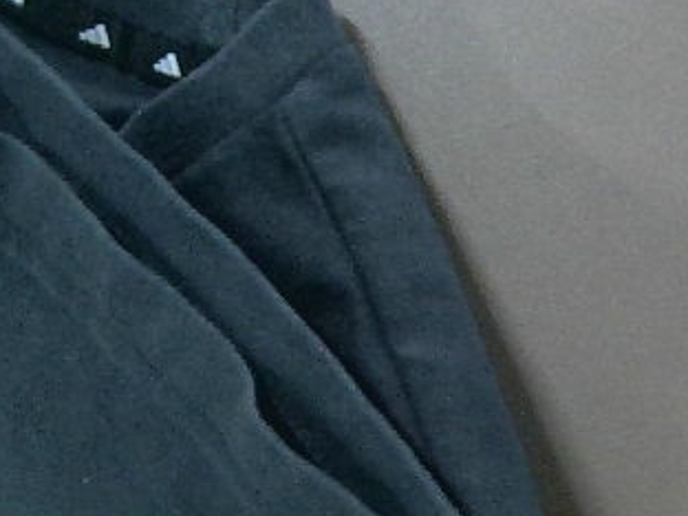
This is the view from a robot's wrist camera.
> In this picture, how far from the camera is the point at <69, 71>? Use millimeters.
about 223 millimeters
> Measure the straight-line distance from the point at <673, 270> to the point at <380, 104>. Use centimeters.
about 6.8 centimeters
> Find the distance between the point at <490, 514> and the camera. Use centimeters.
about 18.8 centimeters
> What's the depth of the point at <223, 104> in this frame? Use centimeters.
about 21.2 centimeters
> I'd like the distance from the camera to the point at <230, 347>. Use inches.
about 8.0 inches
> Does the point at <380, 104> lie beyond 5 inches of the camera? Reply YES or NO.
YES
